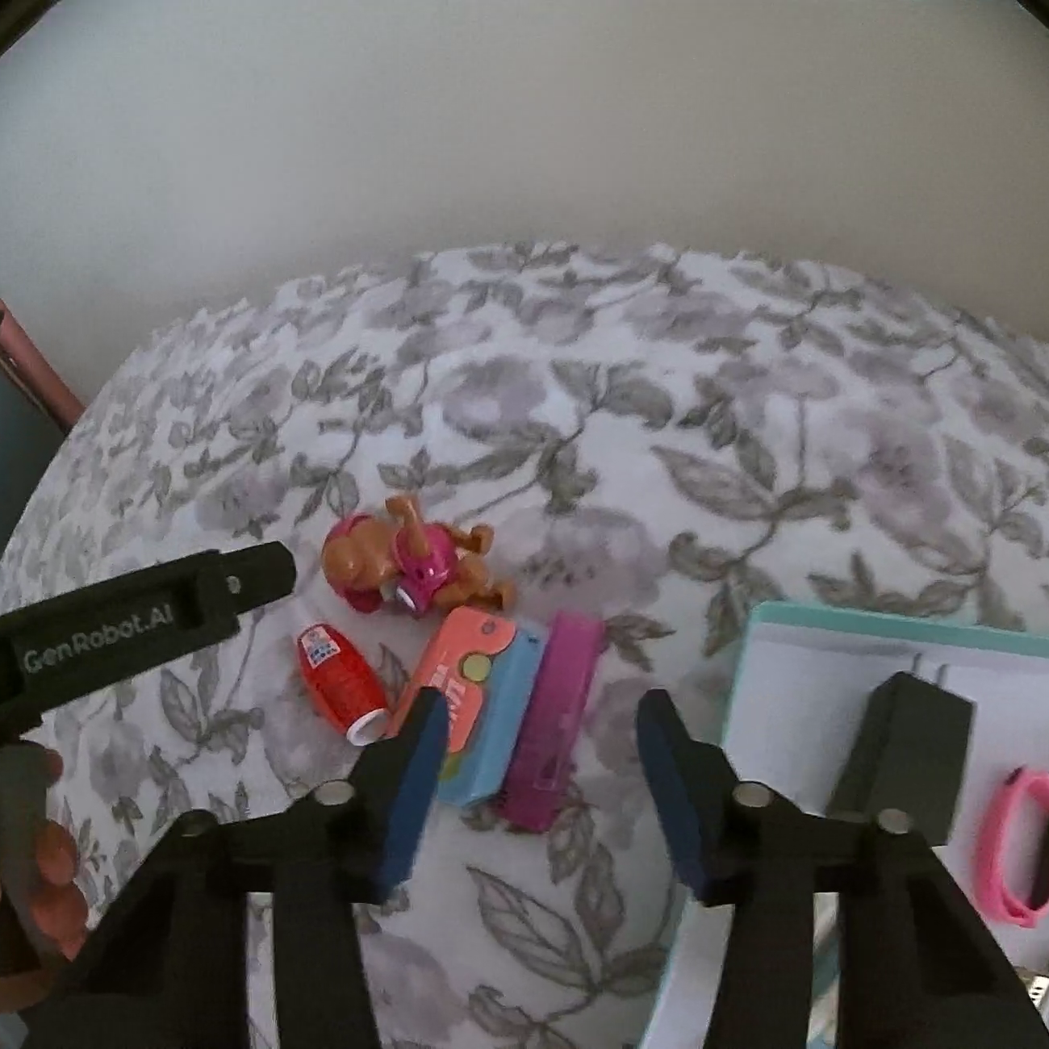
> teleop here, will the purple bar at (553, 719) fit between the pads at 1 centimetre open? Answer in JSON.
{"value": false}
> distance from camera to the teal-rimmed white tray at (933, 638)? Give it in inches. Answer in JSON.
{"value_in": 5.3}
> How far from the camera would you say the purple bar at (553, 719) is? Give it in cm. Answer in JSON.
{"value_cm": 16.8}
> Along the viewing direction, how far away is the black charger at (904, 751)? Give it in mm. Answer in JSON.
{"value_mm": 116}
